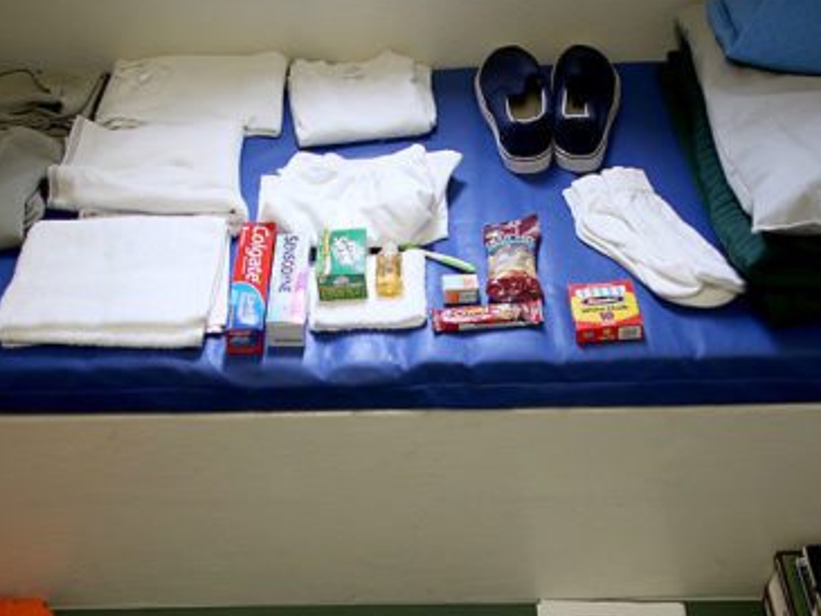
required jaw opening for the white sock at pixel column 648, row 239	0.09 m.
